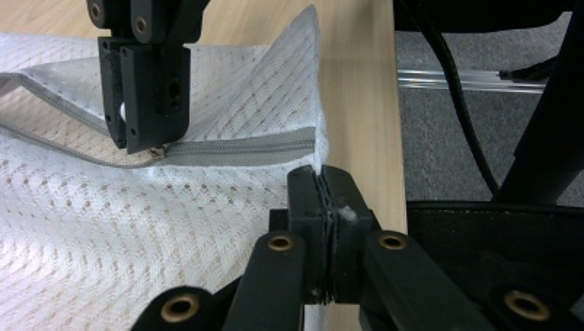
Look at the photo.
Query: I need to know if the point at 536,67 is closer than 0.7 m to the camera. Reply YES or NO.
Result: NO.
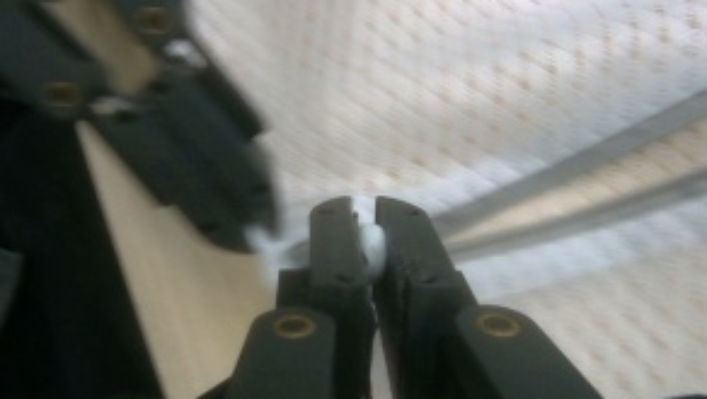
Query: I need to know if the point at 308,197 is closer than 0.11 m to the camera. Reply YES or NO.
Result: NO.
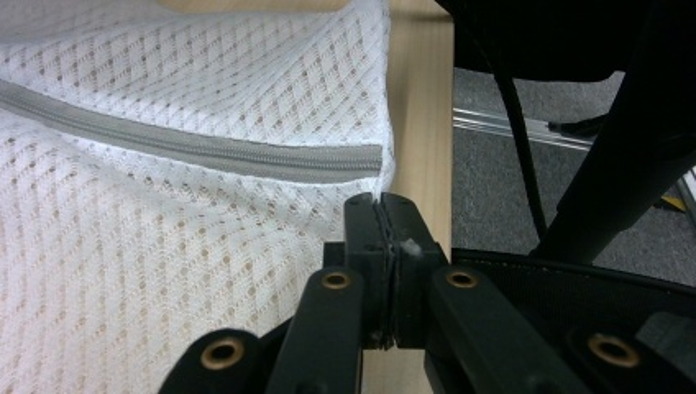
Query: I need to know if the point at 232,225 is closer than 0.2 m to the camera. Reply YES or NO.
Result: YES.
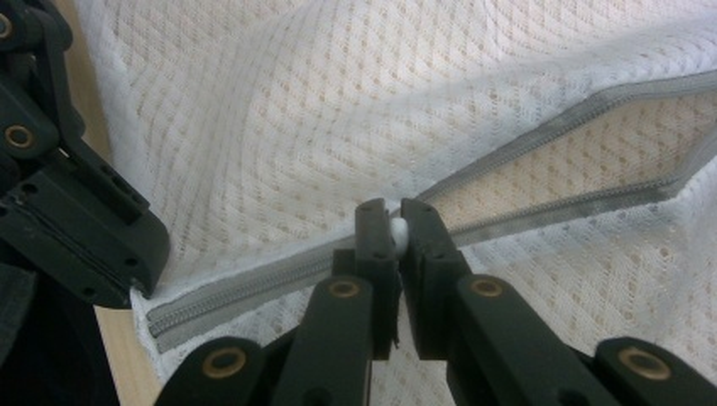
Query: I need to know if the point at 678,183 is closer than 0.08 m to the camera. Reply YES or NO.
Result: NO.
